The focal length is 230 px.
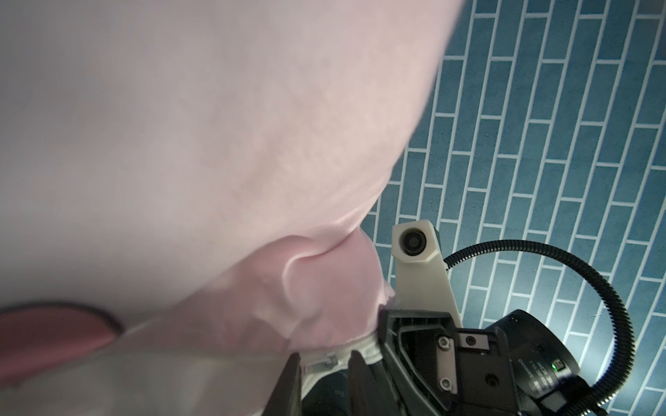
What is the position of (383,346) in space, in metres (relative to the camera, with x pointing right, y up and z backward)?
(0.022, -0.052, -0.096)

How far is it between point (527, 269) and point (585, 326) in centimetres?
16.2

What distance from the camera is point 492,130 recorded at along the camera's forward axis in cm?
43.0

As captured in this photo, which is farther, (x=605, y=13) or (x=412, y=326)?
(x=605, y=13)

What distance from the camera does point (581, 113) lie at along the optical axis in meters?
0.404

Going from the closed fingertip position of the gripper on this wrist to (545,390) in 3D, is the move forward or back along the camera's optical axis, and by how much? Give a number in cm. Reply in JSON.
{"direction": "forward", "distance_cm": 7.9}

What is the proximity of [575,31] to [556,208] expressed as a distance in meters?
0.279

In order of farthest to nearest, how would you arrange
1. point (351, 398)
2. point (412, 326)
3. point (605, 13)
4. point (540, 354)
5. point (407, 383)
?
1. point (605, 13)
2. point (540, 354)
3. point (412, 326)
4. point (407, 383)
5. point (351, 398)

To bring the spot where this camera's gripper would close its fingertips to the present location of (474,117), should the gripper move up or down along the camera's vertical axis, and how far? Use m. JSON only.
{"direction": "up", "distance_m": 0.217}

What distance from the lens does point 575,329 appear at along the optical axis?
47.0 centimetres

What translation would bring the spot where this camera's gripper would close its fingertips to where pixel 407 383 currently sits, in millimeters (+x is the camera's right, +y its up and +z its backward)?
(33, -17, -3)

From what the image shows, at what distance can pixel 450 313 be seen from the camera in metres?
0.151

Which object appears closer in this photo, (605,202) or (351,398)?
(351,398)

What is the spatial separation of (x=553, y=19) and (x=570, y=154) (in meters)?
0.213

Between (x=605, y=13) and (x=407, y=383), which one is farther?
(x=605, y=13)

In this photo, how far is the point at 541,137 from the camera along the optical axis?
0.420 meters

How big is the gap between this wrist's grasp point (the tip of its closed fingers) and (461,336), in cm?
10.4

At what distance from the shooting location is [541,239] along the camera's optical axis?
0.450m

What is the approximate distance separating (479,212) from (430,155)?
0.143 metres

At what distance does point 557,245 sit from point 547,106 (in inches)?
9.59

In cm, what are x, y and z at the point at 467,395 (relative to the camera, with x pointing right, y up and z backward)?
(7.8, -9.7, -13.2)

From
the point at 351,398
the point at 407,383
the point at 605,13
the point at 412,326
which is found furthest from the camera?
the point at 605,13

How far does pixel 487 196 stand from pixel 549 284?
21.1 cm

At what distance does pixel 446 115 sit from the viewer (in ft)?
1.436

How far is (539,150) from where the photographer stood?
0.424 meters

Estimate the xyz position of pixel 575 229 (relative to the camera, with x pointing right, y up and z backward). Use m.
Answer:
(0.464, -0.028, -0.437)

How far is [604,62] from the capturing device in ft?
1.270
